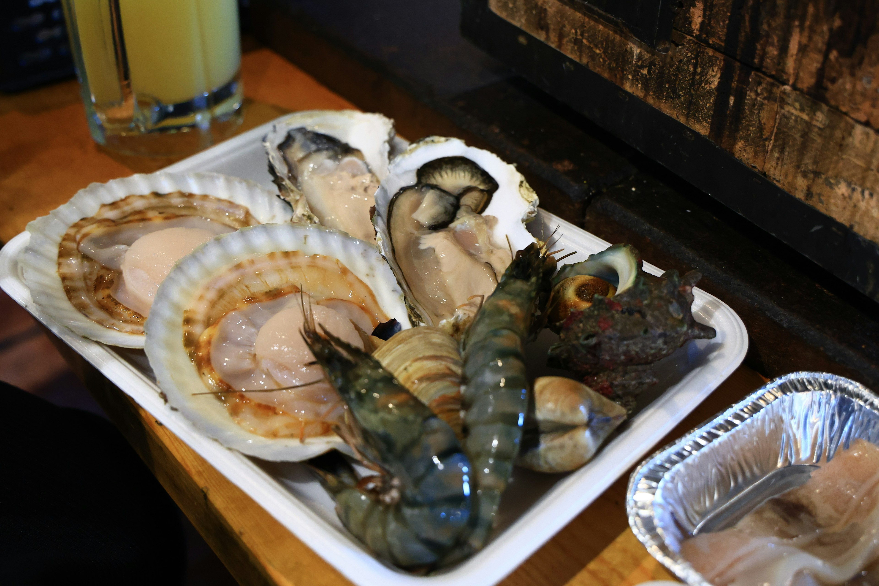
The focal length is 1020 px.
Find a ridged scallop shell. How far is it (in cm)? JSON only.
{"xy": [90, 206], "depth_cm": 52.1}
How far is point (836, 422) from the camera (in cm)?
43.3
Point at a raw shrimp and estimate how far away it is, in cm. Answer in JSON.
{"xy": [498, 380], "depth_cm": 39.4}
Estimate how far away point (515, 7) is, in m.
0.54
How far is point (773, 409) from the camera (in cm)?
43.3
